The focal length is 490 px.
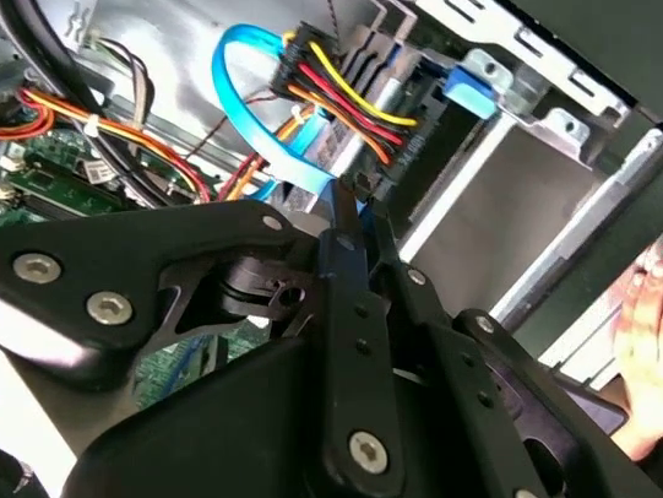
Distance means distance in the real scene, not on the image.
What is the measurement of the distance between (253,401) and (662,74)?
152 millimetres

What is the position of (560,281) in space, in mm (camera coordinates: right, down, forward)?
(83, 12, 178)

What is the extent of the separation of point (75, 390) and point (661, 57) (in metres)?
0.170

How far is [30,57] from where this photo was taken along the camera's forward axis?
18.3cm

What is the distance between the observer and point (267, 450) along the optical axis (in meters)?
0.066

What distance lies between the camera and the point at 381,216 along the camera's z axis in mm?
151

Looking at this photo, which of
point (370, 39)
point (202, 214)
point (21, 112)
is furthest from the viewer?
point (21, 112)

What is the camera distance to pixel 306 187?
167mm

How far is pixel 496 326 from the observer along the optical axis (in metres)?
0.124

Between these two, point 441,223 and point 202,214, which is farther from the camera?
point 441,223

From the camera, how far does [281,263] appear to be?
0.111m

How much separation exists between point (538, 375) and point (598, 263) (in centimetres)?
8.4

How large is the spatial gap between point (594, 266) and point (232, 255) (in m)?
0.137

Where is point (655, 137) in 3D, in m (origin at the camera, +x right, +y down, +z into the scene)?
(0.106, -0.036, 0.161)

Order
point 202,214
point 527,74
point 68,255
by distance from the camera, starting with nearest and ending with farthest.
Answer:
1. point 68,255
2. point 202,214
3. point 527,74

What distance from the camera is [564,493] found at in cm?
9.2

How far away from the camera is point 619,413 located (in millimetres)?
469

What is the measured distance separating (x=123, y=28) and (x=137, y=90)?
2.75 inches

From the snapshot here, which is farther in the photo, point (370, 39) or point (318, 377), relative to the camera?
point (370, 39)

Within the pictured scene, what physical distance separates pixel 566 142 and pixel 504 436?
127 millimetres

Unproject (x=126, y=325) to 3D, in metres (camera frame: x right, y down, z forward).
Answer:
(-0.029, 0.011, 0.068)

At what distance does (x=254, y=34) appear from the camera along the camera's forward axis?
18.3cm
